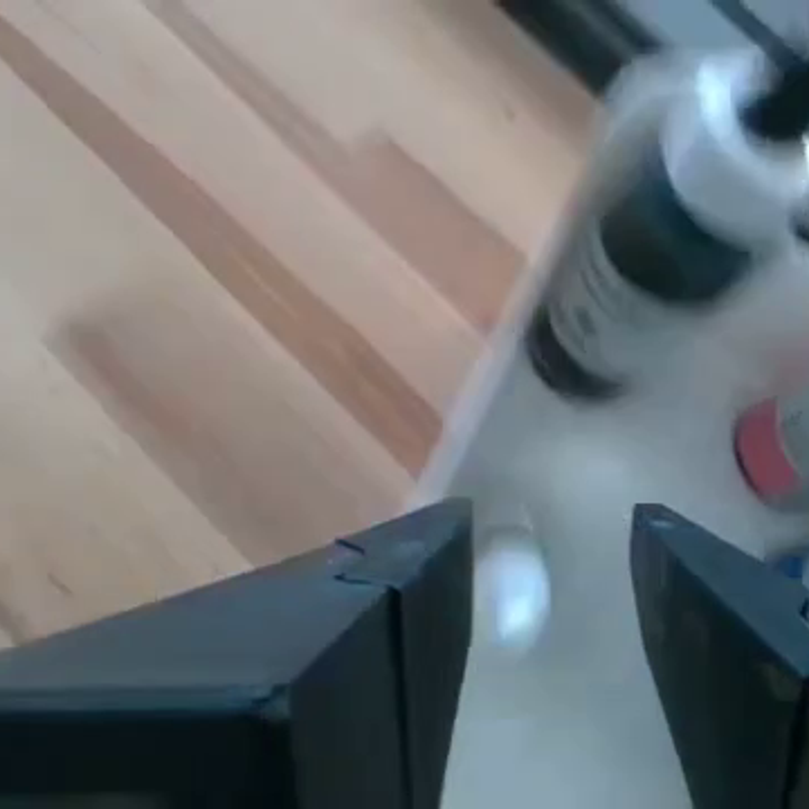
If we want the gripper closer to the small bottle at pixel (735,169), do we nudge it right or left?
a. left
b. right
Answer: b.
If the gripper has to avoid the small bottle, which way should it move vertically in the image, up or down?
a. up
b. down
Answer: b.
